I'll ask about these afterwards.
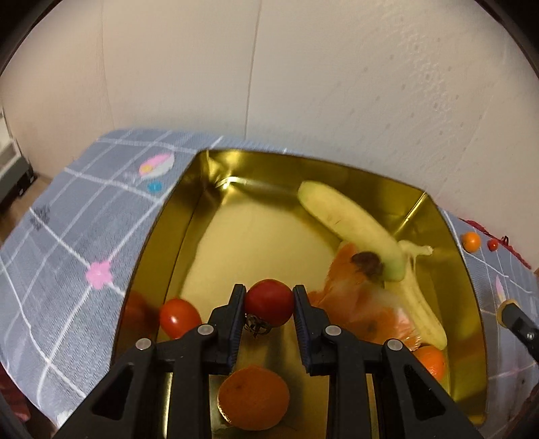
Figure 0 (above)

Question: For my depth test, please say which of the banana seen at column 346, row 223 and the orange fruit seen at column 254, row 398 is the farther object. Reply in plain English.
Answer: The banana lies farther out.

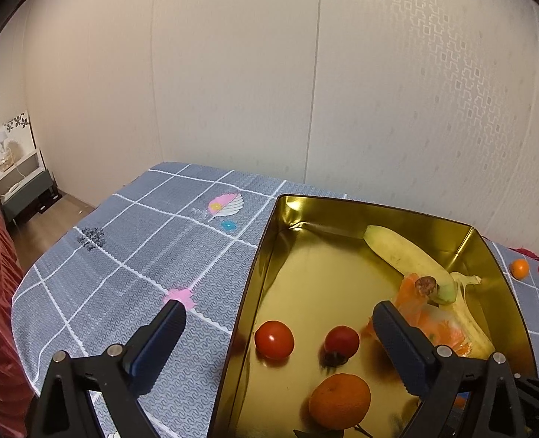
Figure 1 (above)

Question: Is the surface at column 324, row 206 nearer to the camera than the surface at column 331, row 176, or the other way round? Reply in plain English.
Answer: The surface at column 324, row 206 is closer to the camera.

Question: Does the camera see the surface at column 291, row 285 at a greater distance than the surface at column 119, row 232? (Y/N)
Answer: N.

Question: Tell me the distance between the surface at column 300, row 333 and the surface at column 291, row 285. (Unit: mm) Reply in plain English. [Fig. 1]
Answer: That's roughly 51 mm.

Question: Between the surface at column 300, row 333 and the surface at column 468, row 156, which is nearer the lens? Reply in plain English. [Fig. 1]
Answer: That's the surface at column 300, row 333.

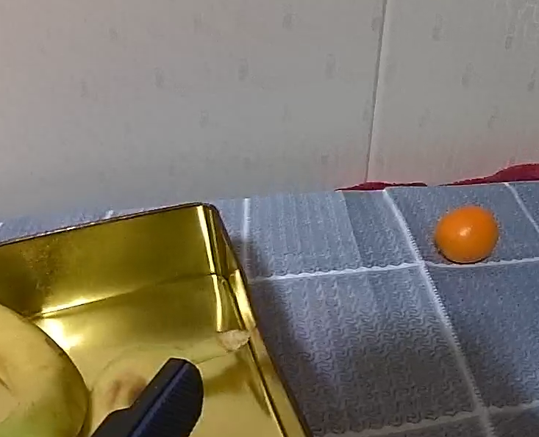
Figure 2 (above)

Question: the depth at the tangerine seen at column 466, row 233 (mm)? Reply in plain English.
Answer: That's 252 mm.

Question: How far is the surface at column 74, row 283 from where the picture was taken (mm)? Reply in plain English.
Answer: The camera is 244 mm from the surface at column 74, row 283.

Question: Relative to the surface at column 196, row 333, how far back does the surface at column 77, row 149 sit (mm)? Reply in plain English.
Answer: 113 mm, approximately.

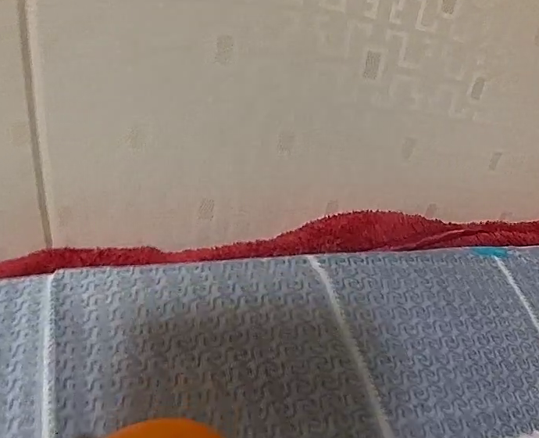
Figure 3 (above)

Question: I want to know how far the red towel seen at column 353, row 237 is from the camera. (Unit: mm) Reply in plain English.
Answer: Maybe 230 mm.

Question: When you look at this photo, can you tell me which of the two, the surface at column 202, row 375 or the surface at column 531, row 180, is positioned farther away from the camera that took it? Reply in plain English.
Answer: The surface at column 531, row 180 is more distant.

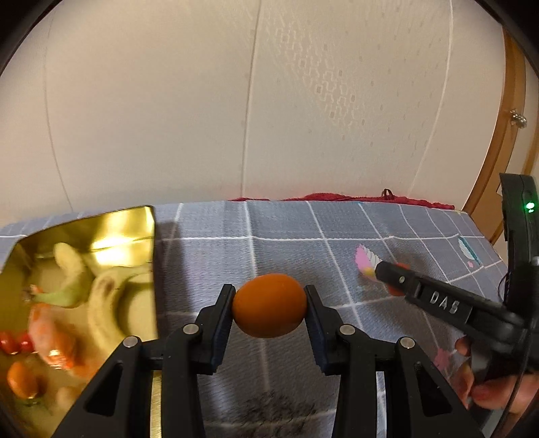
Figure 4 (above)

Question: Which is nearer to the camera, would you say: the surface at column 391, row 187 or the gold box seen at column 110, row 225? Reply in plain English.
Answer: The gold box seen at column 110, row 225 is nearer the lens.

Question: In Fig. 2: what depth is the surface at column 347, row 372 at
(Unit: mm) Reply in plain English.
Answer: It's about 211 mm away.

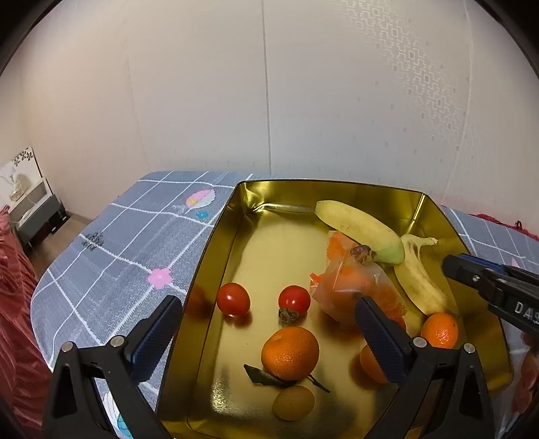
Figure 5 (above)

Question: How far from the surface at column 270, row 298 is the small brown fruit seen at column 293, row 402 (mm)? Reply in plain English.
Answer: Best guess: 104 mm.

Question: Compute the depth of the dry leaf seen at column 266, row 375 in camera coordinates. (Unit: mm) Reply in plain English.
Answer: Roughly 121 mm.

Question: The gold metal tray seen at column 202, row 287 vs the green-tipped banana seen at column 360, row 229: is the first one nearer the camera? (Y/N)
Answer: Y.

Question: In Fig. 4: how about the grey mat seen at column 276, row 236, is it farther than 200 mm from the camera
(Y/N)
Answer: Y.

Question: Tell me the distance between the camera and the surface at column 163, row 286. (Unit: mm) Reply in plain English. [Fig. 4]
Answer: Its depth is about 200 mm.

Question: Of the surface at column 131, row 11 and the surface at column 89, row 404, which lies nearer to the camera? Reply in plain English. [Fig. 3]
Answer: Looks like the surface at column 89, row 404.

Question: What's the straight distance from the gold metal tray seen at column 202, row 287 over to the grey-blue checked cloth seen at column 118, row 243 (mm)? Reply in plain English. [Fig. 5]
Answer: Best guess: 209 mm.

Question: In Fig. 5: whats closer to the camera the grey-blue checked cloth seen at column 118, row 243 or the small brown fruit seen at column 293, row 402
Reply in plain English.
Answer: The small brown fruit, it seems.

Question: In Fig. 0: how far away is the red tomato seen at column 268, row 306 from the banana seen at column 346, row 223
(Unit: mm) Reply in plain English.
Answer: Just about 108 mm.

